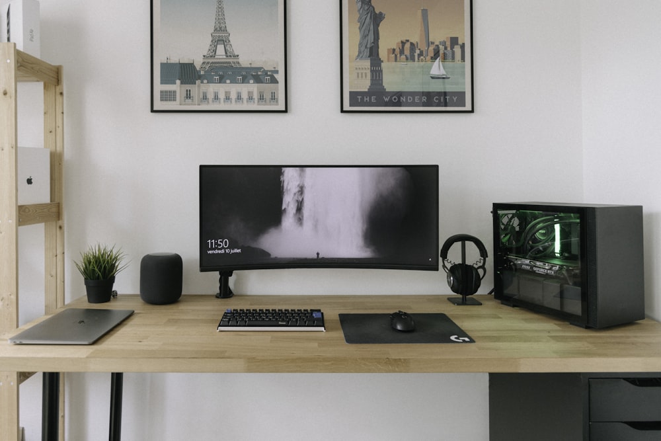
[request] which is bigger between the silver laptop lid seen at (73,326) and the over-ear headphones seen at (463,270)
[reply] silver laptop lid
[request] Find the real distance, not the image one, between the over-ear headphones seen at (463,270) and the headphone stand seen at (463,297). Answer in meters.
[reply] 0.09
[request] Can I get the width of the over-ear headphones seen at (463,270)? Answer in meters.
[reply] 0.15
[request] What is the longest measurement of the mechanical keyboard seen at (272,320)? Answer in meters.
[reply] 0.30
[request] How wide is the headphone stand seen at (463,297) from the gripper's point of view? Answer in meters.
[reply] 0.11
